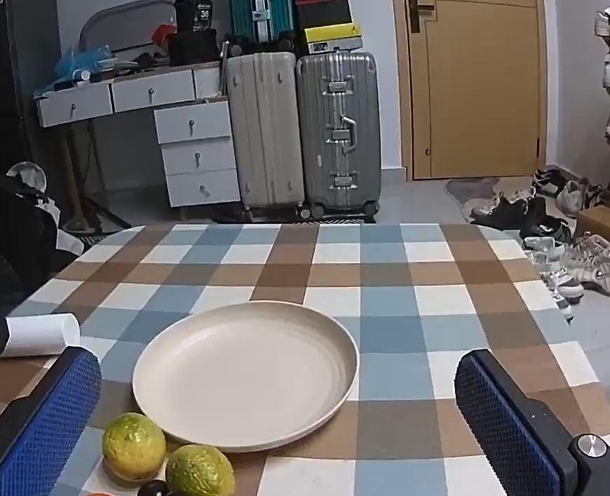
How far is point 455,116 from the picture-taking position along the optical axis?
2.475 m

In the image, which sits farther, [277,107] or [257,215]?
[257,215]

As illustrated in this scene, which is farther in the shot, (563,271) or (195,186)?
(195,186)

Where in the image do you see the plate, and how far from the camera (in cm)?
[245, 374], 39.8 cm

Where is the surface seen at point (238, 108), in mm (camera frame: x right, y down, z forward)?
(-313, -668, 1971)

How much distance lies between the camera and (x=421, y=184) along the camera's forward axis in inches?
104.30

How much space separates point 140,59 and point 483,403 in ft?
7.767

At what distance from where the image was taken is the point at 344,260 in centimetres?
61.8

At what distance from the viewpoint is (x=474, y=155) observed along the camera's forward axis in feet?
8.436

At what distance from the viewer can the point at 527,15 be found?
7.121 ft

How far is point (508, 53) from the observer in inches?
90.29

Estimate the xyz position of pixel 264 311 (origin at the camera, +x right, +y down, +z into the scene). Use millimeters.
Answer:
(-44, 71, 474)

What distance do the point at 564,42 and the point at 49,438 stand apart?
292.5 cm

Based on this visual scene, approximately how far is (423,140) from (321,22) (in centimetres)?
100.0

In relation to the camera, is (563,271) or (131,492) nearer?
(131,492)

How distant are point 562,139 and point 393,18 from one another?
4.255 ft

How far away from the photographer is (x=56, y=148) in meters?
2.150

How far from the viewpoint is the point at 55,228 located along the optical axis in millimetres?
977
